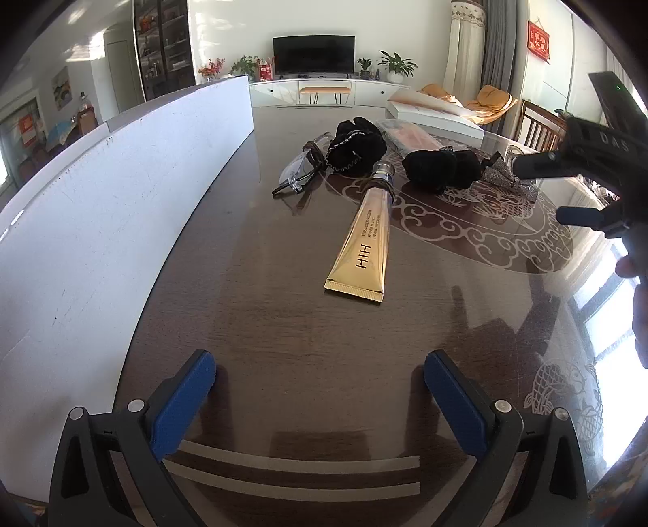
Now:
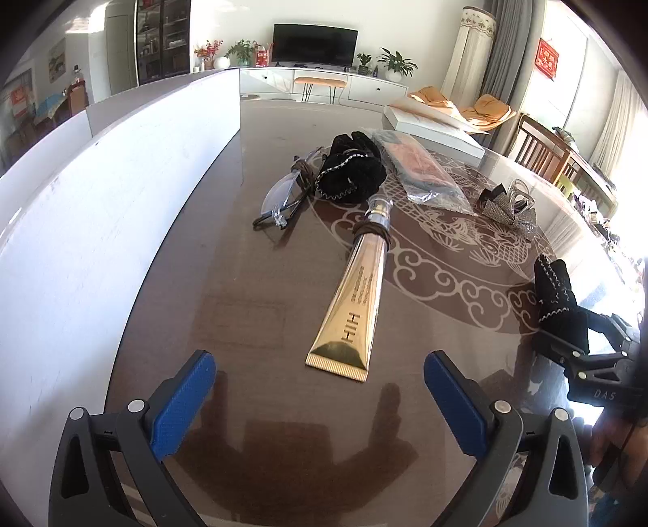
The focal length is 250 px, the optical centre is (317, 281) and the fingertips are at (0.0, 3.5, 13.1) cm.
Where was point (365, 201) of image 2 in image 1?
[371, 168]
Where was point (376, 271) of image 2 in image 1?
[383, 213]
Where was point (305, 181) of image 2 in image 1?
[315, 159]
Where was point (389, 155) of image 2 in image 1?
[390, 138]
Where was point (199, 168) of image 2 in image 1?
[220, 159]
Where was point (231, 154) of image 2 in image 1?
[248, 150]
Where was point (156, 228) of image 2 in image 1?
[178, 213]
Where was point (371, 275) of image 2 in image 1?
[379, 216]
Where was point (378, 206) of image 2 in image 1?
[381, 169]
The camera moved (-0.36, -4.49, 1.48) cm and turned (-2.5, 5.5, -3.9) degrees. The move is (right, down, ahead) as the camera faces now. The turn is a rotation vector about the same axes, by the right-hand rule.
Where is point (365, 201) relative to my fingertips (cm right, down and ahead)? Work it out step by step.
Match in image 1: (371, 168)
Lens distortion: too large to triangulate
Depth by eye ≈ 22.0 cm
Right of the camera ≈ 4.5 cm
Down from the camera ≈ -7.4 cm
From the fingertips = (right, down, depth) − fingertips = (4.5, -7.4, 22.0) − (0.0, 3.5, 13.1) = (4.5, -10.9, 8.9) cm
Between the fingers? no
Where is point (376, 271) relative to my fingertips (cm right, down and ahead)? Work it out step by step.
Match in image 1: (383, 213)
Lens distortion: small
Corrected for the turn = (383, 213) rotated by (2.5, -5.5, 3.9) degrees = (363, 207)
Disparity in y = 207 − 271 = -64 px
Pixels from centre = 207 − 281 = -74 px
Depth = (focal length × move down − pixels from centre × move ahead) ÷ disparity = (250 × (-4.49) − (-74) × 1.48) ÷ (-64) = (-1122.5 − (-109.52)) ÷ (-64) = -1012.98 ÷ (-64) = 15.8 cm
Right of the camera = (x − centre x) × depth ÷ focal length = (376 − 317) × 15.8 ÷ 250 = 3.7 cm
Down from the camera = (y − centre y) × depth ÷ focal length = (271 − 281) × 15.8 ÷ 250 = -0.6 cm
From the fingertips = (right, down, depth) − fingertips = (3.7, -0.6, 15.8) − (0.0, 3.5, 13.1) = (3.7, -4.1, 2.7) cm
Between the fingers? no
